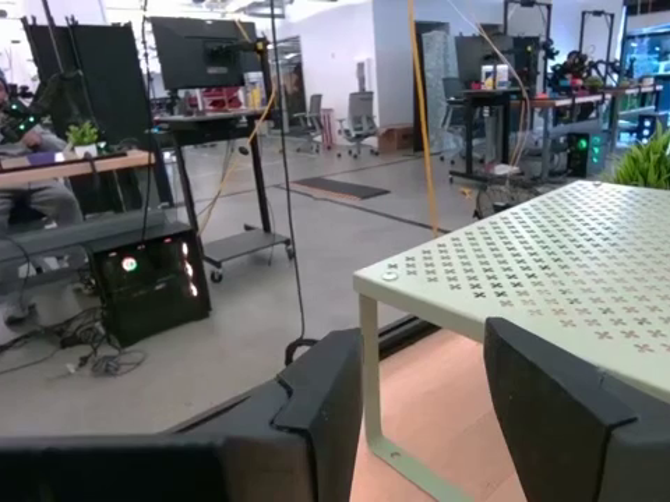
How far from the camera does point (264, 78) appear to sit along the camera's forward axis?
240.1 centimetres

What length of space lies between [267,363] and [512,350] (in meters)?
1.772

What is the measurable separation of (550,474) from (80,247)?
2134mm

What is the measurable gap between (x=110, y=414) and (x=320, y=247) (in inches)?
58.04

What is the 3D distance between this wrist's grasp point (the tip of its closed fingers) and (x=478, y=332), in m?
0.107

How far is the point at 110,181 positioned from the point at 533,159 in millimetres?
2935

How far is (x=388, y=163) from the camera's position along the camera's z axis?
189.22 inches

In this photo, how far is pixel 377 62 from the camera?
472.8 centimetres

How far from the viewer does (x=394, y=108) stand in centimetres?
490.0

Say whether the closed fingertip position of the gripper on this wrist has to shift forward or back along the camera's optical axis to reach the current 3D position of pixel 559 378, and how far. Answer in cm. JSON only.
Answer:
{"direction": "back", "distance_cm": 3.9}

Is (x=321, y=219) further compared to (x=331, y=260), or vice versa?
(x=321, y=219)

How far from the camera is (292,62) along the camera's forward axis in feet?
17.137

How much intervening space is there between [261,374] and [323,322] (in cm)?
35.6

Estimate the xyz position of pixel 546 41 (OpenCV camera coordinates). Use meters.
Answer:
(1.626, -1.619, 3.334)

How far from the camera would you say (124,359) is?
75.58 inches

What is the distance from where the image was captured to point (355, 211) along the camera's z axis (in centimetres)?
342.8

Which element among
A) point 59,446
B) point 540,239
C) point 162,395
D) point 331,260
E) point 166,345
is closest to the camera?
point 59,446

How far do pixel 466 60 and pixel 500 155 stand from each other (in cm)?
77.7

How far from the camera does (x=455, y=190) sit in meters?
3.707

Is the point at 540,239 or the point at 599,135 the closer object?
the point at 540,239

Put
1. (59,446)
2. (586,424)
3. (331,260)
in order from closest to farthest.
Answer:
(59,446) < (586,424) < (331,260)

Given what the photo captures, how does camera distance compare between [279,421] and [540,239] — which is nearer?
[279,421]

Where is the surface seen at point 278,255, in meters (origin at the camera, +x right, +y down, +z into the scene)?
(-0.339, 0.031, 2.815)

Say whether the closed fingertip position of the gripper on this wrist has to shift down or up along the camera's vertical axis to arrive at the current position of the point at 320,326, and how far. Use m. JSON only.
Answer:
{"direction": "down", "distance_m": 0.302}

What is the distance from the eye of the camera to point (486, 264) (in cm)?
26.0

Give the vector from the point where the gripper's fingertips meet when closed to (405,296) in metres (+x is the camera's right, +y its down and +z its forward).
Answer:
(0.017, 0.004, 0.128)

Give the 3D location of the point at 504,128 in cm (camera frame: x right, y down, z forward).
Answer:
(132.9, -95.7, 343.3)
